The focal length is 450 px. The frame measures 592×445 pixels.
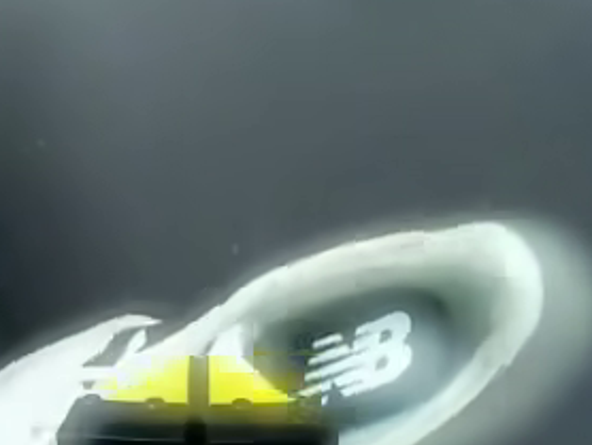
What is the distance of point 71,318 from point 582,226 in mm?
323

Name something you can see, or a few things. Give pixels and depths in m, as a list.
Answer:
- shoe (433,314): 0.190 m

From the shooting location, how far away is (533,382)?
22.4cm

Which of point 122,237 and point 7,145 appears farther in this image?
point 7,145

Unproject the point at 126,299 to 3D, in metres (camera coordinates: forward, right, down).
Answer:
(0.238, -0.094, 0.045)

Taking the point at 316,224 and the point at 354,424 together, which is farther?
the point at 316,224

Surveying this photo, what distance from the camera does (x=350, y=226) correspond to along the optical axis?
0.831 feet

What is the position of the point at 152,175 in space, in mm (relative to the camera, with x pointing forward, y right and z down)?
(264, -87, -28)

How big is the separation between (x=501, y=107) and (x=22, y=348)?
345 mm

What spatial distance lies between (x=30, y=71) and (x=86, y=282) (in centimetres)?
18.6

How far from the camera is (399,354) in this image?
0.191 m

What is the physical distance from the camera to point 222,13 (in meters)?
0.308

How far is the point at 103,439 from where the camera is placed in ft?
0.241

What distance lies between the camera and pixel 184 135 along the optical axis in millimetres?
273

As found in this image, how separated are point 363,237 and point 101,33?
0.251m

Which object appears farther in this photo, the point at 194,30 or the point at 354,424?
the point at 194,30

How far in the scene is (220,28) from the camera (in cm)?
30.3

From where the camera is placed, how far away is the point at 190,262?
0.246 m
